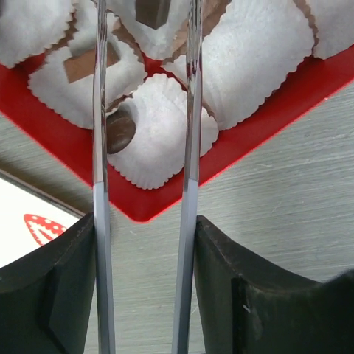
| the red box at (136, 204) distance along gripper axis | 6 centimeters |
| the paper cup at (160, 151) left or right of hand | right |
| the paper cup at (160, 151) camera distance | 27 centimeters |
